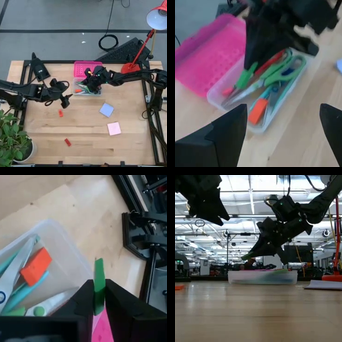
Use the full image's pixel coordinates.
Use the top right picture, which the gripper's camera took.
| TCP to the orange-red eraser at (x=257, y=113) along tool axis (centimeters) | 14.9 |
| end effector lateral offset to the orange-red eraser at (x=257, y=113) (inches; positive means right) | -1.4 |
